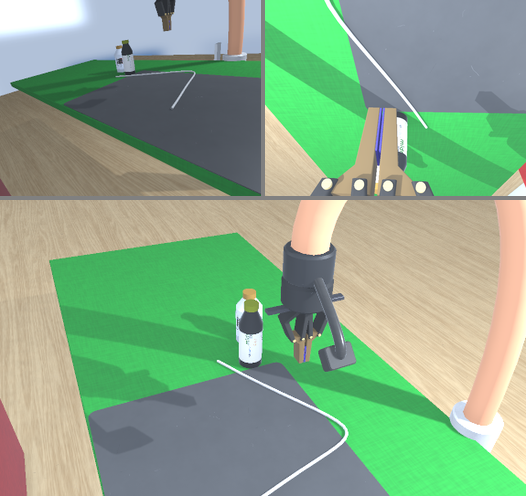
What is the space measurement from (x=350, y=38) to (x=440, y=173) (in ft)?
1.683

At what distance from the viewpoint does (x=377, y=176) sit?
37.8 cm

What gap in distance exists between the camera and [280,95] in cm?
36.5

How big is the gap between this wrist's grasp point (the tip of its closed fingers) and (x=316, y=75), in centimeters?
24.0

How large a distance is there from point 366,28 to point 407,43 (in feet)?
0.199

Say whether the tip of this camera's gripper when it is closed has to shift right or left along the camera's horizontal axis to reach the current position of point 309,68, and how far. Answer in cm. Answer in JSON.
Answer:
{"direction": "left", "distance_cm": 13.8}

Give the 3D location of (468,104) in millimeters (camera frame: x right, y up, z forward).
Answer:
(140, -11, 349)

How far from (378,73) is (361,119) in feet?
0.457

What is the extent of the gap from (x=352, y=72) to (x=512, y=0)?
243mm

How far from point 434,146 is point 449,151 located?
0.052 meters

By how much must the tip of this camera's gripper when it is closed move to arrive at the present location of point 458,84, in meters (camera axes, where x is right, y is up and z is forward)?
(0.117, 0.037, 0.188)

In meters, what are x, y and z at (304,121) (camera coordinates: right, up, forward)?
(-0.211, -0.053, 0.425)

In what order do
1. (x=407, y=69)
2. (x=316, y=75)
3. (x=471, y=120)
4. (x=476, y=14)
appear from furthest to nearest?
(x=471, y=120), (x=316, y=75), (x=407, y=69), (x=476, y=14)

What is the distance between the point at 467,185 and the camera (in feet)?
2.164

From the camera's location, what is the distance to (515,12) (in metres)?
0.226

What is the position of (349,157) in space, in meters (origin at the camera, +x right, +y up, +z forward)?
(-0.137, -0.176, 0.548)

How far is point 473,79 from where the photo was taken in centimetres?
30.6

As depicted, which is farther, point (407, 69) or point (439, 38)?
point (407, 69)

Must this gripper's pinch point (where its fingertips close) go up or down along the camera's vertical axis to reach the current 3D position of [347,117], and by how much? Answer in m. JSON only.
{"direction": "down", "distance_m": 0.029}

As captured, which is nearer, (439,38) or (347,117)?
(439,38)

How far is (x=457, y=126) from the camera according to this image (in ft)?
1.334

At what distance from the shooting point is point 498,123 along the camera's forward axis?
1.278 ft

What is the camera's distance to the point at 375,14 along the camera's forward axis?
23.8 centimetres

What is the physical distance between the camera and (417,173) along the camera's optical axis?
60.6 cm

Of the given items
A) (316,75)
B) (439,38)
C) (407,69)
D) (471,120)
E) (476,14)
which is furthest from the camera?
(471,120)

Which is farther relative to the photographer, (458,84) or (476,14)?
(458,84)

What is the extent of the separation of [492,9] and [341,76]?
245mm
